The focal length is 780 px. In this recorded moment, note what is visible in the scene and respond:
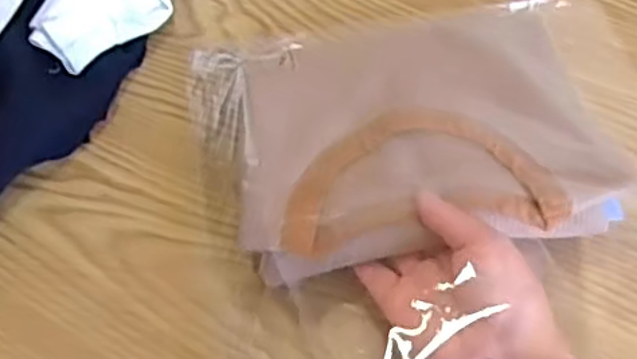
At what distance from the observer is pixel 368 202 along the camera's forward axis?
41.1 cm

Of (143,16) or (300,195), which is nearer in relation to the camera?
(300,195)

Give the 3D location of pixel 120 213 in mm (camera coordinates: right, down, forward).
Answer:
(-120, 20, 481)

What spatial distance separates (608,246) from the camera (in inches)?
17.41

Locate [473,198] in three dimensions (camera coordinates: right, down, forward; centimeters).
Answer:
(8.3, 1.0, 40.9)

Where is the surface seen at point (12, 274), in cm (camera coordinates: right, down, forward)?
(-17.4, 5.5, 45.7)

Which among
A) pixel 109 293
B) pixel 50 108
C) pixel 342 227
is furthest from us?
pixel 50 108

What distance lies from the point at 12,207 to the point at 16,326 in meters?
0.081

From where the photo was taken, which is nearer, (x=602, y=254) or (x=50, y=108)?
(x=602, y=254)

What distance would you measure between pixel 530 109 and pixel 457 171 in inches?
2.88

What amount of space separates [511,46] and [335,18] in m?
0.137

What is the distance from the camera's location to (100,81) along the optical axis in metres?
0.521

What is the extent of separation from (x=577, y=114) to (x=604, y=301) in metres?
0.111

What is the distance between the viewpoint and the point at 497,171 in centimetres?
41.5

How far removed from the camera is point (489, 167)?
0.417 m

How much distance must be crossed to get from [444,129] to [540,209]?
0.238ft

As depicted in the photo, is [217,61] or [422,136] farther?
[217,61]

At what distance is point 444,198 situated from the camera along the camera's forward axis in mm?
409

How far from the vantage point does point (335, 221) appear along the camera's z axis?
15.96 inches

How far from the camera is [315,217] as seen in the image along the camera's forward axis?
407 mm

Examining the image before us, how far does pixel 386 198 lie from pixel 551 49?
0.159m

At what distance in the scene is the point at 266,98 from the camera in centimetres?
47.0

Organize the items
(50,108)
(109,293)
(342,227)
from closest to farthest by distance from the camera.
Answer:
(342,227) → (109,293) → (50,108)
